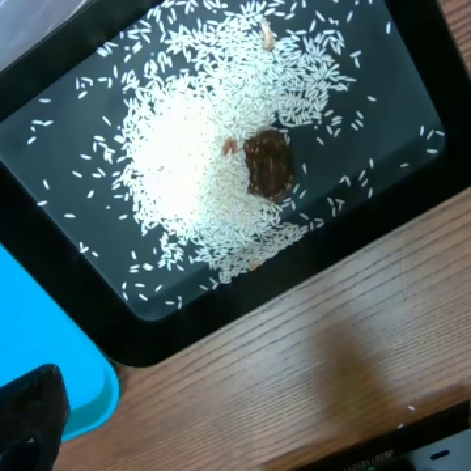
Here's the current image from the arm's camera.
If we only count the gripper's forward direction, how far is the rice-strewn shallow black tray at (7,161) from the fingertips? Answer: I'd say 189 millimetres.
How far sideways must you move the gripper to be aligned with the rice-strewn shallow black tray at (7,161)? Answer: 166 millimetres left, roughly.
